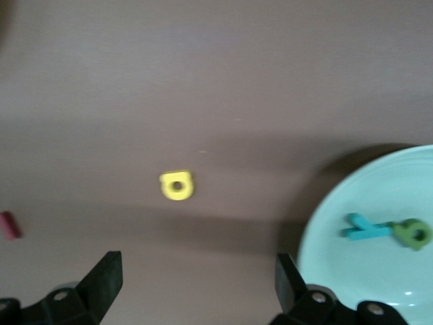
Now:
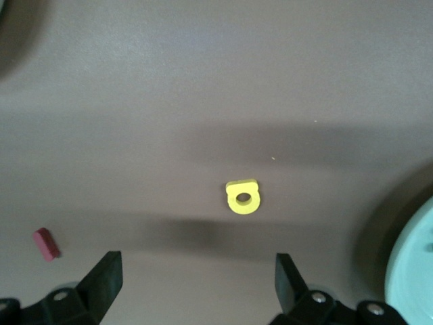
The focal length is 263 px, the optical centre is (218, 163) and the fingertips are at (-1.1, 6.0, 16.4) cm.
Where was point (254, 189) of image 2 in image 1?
[188, 178]
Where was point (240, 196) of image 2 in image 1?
[175, 184]
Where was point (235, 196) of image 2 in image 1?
[170, 184]
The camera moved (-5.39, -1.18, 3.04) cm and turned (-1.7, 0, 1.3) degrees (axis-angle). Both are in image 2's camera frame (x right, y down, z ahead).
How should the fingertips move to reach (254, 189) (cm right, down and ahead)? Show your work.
Match in image 1: (188, 178)
Lens distortion: small
Corrected for the turn = (188, 178) rotated by (1.7, 0, -1.3) degrees = (188, 171)
Parallax in x = 188 - 254 = -66 px
Pixels from centre = 188 - 218 = -30 px
Depth = (focal length * move right - pixels from centre * move ahead) / parallax = (263 * (-5.39) - (-30) * 3.04) / (-66) = (-1417.57 - (-91.2)) / (-66) = -1326.37 / (-66) = 20.1 cm
Right of the camera = (x - centre x) * depth / focal length = (254 - 218) * 20.1 / 263 = 2.8 cm
Down from the camera = (y - centre y) * depth / focal length = (189 - 163) * 20.1 / 263 = 2.0 cm
From the fingertips = (right, down, depth) - fingertips = (2.8, 2.0, 20.1) - (-1.1, 6.0, 16.4) = (3.9, -4.0, 3.7) cm
Would the fingertips close on that exact spot? no
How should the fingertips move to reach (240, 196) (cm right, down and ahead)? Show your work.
Match in image 1: (175, 184)
Lens distortion: small
Corrected for the turn = (175, 184) rotated by (1.7, 0, -1.3) degrees = (175, 177)
Parallax in x = 175 - 240 = -65 px
Pixels from centre = 175 - 218 = -43 px
Depth = (focal length * move right - pixels from centre * move ahead) / parallax = (263 * (-5.39) - (-43) * 3.04) / (-65) = (-1417.57 - (-130.72)) / (-65) = -1286.85 / (-65) = 19.8 cm
Right of the camera = (x - centre x) * depth / focal length = (240 - 218) * 19.8 / 263 = 1.7 cm
Down from the camera = (y - centre y) * depth / focal length = (196 - 163) * 19.8 / 263 = 2.5 cm
From the fingertips = (right, down, depth) - fingertips = (1.7, 2.5, 19.8) - (-1.1, 6.0, 16.4) = (2.8, -3.5, 3.4) cm
Would the fingertips close on that exact spot? no
